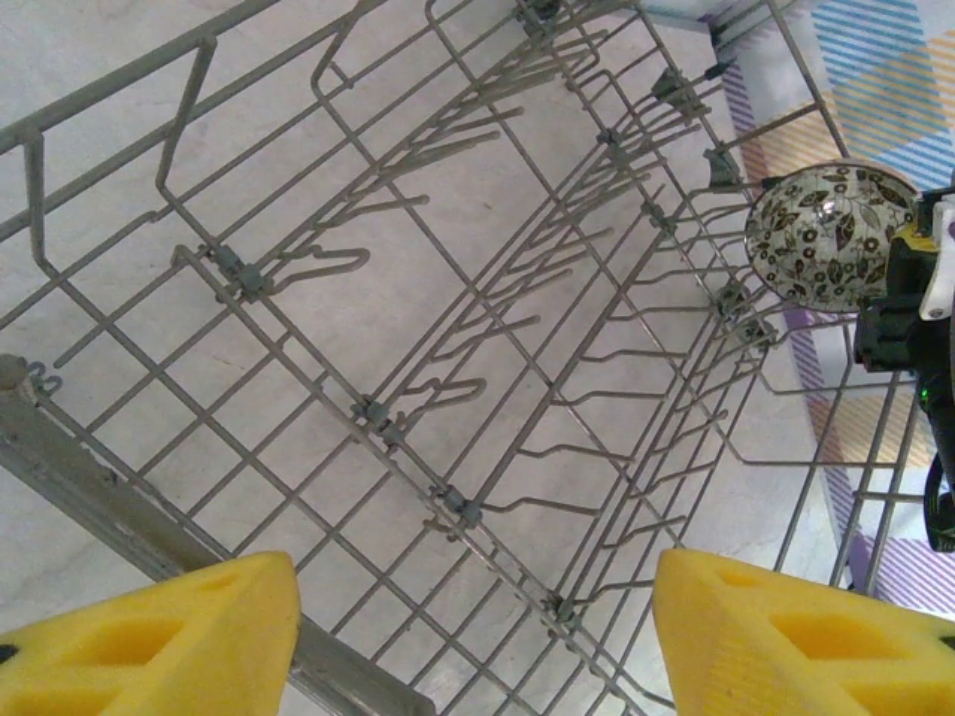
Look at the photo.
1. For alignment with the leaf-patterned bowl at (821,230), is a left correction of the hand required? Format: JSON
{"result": false}
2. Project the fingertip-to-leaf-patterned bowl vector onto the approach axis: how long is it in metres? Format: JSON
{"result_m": 0.300}
